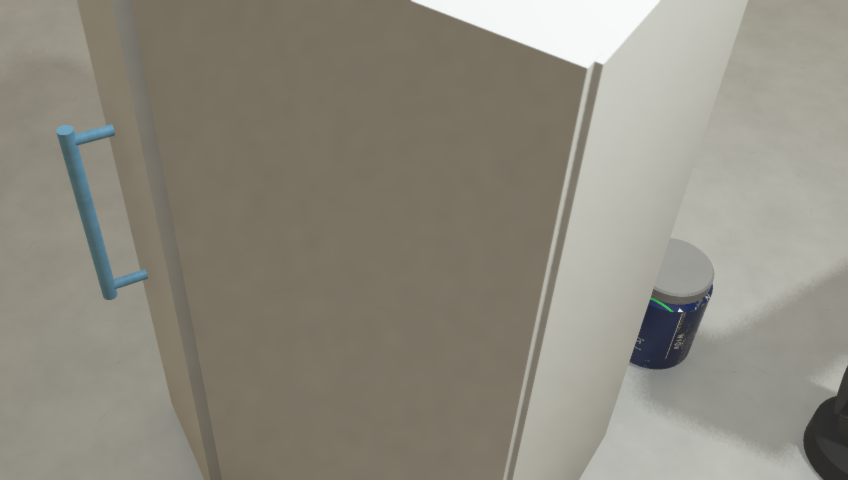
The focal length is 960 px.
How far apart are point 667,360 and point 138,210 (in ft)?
1.80

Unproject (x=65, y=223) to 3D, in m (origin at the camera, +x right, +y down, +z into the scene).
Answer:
(-0.403, -0.019, 1.080)

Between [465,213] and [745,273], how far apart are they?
0.72 meters

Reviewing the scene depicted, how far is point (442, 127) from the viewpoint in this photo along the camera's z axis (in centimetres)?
41.6

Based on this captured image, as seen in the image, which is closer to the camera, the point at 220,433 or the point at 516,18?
the point at 516,18

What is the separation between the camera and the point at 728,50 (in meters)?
0.60

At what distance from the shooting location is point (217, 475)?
80.8 cm

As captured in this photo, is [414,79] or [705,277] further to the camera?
[705,277]

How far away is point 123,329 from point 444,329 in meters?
0.57

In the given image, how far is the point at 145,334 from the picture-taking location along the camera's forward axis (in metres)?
0.97

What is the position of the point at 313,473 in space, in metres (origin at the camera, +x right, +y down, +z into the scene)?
(-0.081, 0.170, 0.700)

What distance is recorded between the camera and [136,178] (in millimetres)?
617

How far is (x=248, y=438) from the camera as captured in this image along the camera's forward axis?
2.382 ft

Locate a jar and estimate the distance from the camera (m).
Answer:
(674, 307), 0.905 m

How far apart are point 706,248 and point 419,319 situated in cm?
67.6

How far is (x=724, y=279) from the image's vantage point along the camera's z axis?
1070mm

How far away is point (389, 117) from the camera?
430mm

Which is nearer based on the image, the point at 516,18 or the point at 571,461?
the point at 516,18
